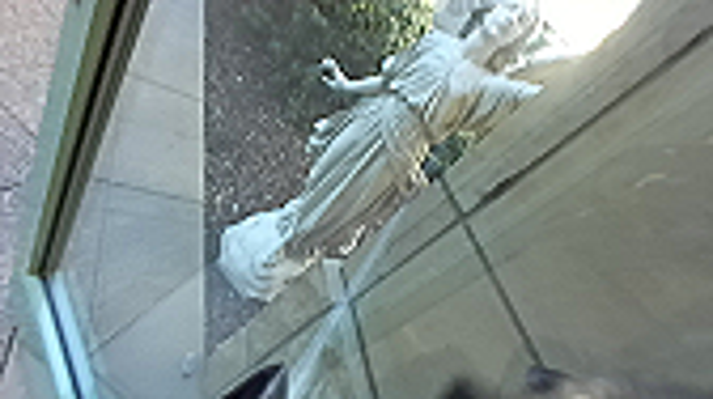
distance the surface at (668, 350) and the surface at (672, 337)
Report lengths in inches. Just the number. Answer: 0.3
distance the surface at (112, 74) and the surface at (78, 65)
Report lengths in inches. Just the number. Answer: 2.2
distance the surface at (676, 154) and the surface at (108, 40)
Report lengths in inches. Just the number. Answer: 33.9
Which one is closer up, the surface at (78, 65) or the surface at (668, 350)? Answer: surface at (668, 350)
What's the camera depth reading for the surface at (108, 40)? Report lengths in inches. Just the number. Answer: 28.2
